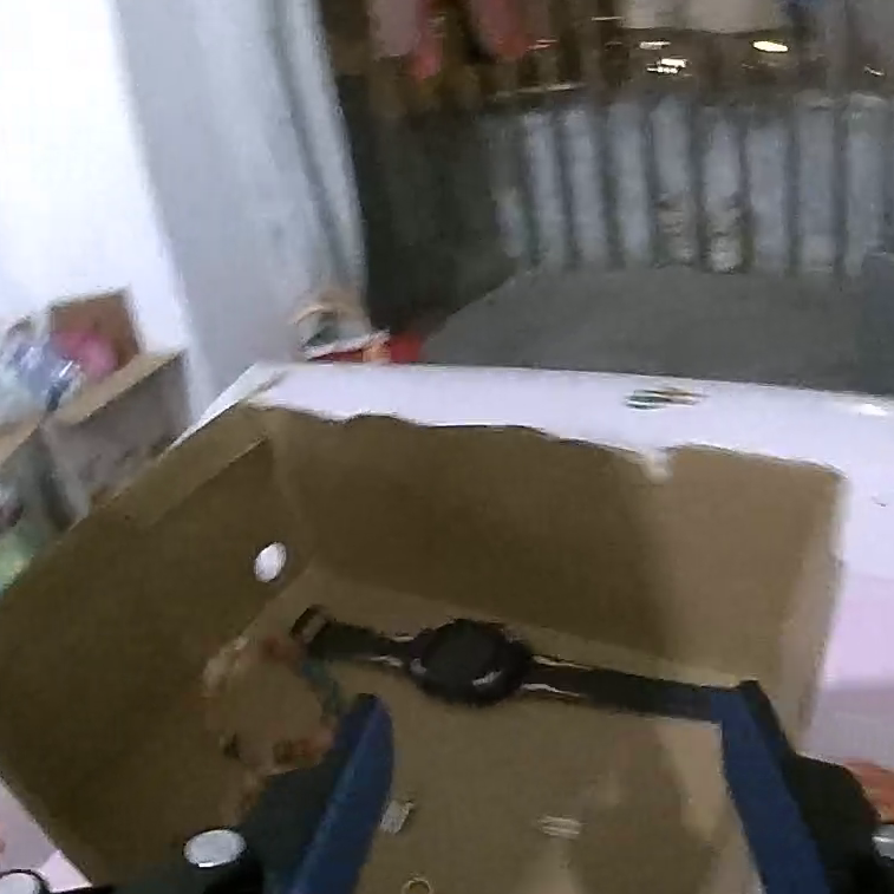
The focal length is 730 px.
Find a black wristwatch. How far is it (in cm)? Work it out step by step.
Pixel: (464, 661)
Edge pixels: (498, 702), (506, 631)
Size in pixels = sqrt((506 - 498)^2 + (702 - 631)^2) = 71 px
Actual size: about 3.2 cm
Depth = focal length * actual size / size in pixels = 730 * 3.2 / 71 = 32.9 cm
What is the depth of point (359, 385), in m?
0.61
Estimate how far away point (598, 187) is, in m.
2.18
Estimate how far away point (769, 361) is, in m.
1.66
